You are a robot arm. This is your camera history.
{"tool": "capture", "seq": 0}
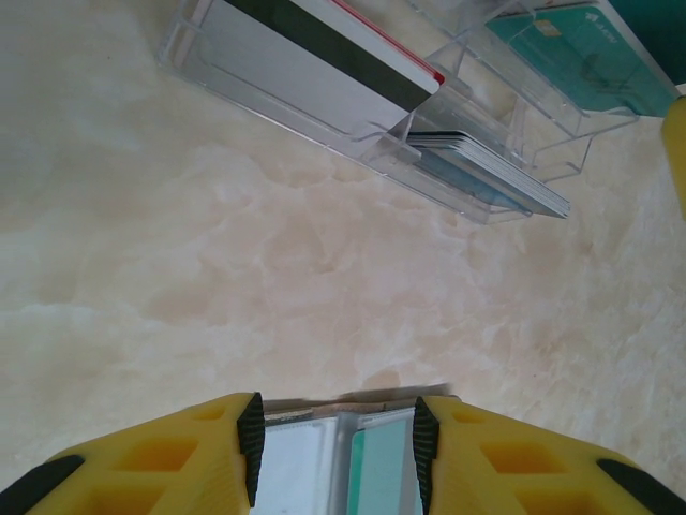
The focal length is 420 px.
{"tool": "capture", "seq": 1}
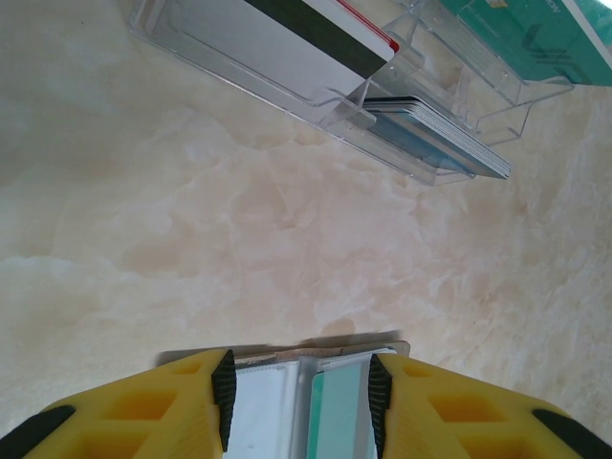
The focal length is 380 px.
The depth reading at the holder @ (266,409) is 19.3 cm.
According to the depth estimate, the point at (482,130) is 28.0 cm from the camera.
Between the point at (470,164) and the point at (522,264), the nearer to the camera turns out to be the point at (470,164).
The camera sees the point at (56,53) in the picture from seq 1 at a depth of 13.7 cm.
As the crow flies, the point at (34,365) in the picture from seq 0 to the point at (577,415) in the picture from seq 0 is 36.8 cm.
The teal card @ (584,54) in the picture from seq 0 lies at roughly 16.9 cm from the camera.
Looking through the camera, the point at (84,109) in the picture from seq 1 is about 14.4 cm away.
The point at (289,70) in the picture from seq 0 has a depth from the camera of 15.8 cm.
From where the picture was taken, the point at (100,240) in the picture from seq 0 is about 15.4 cm away.
